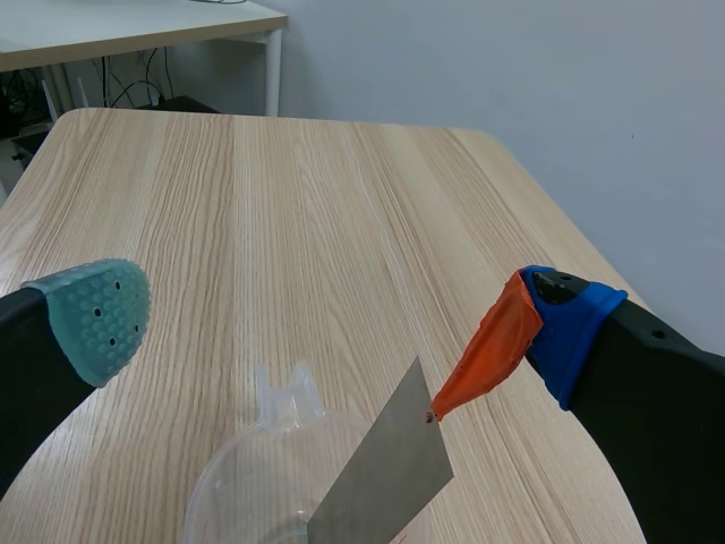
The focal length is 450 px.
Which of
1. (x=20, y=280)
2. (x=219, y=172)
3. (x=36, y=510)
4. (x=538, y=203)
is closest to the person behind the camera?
(x=36, y=510)

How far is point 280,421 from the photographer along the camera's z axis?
0.29 metres

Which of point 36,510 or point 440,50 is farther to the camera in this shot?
point 440,50

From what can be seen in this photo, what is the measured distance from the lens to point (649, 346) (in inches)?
2.90

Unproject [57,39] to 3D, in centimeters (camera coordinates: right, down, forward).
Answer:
(-47.7, -35.2, 66.8)

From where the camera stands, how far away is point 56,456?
0.25m

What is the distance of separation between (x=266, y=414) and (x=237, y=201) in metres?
0.26

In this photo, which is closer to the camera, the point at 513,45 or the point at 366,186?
the point at 366,186

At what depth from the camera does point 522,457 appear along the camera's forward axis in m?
0.30

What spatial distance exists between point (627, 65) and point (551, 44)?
128mm

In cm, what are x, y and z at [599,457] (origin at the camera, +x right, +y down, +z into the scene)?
(16.2, 13.2, 30.8)

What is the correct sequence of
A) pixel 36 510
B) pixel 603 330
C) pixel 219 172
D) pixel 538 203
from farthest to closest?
pixel 538 203 → pixel 219 172 → pixel 36 510 → pixel 603 330

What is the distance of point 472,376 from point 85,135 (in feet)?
1.89

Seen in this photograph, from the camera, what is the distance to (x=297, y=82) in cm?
108.4

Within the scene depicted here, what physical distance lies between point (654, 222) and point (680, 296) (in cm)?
16.4

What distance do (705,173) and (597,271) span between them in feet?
1.52

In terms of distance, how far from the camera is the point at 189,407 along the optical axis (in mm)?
289

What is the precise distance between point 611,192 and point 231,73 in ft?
2.97

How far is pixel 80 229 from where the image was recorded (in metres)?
0.40

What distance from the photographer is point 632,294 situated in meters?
0.46

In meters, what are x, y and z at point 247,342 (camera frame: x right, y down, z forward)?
(-0.092, 0.055, 0.335)

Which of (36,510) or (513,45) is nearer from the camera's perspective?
(36,510)

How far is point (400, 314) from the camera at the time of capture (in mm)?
383
